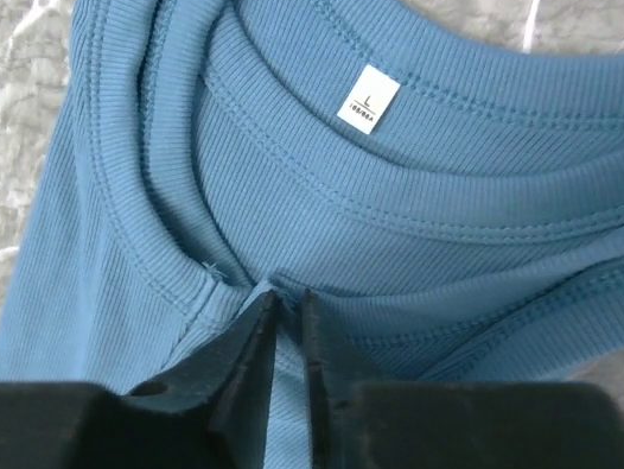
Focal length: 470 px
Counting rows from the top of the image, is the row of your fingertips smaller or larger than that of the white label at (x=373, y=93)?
larger

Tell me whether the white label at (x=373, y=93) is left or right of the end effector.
right

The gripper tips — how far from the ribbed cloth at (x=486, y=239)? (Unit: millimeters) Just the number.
63

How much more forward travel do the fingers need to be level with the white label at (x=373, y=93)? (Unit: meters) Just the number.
0.035

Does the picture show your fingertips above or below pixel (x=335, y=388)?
above

